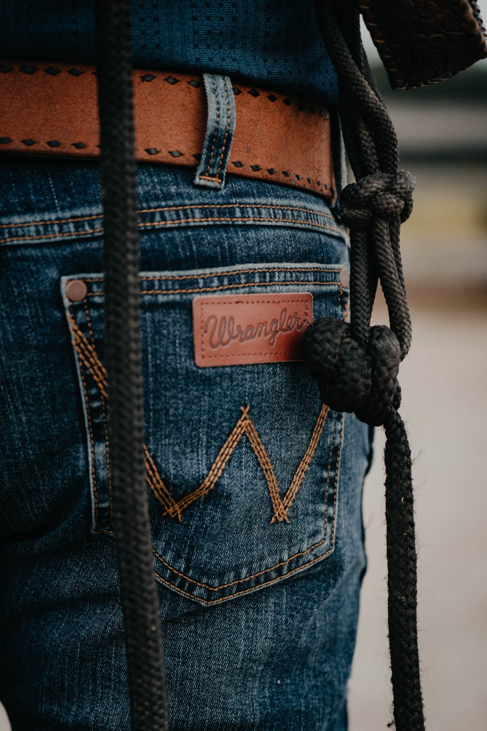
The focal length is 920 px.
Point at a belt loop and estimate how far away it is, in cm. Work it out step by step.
Location: (217, 132)
Edge pixels: (211, 186), (223, 76)
Apparent size = sqrt((223 - 211)^2 + (186 - 76)^2) = 111 px
Physical size ≈ 5.3 cm
Depth = focal length * physical size / apparent size = 920 * 5.3 / 111 = 43.9 cm
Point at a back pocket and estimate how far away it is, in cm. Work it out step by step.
Location: (219, 427)
Edge pixels: (184, 273), (257, 588)
Apparent size = sqrt((257 - 184)^2 + (588 - 273)^2) = 323 px
Physical size ≈ 16.0 cm
Depth = focal length * physical size / apparent size = 920 * 16.0 / 323 = 45.6 cm
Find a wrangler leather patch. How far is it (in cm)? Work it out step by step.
Location: (250, 327)
Edge pixels: (194, 335), (311, 320)
Apparent size = sqrt((311 - 194)^2 + (335 - 320)^2) = 118 px
Physical size ≈ 5.8 cm
Depth = focal length * physical size / apparent size = 920 * 5.8 / 118 = 45.2 cm
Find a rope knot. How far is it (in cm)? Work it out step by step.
Location: (354, 368)
Edge pixels: (312, 323), (394, 408)
Apparent size = sqrt((394 - 312)^2 + (408 - 323)^2) = 118 px
Physical size ≈ 5.8 cm
Depth = focal length * physical size / apparent size = 920 * 5.8 / 118 = 45.2 cm
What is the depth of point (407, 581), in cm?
45.9
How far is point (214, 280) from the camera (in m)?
0.443
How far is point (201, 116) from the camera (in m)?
0.448
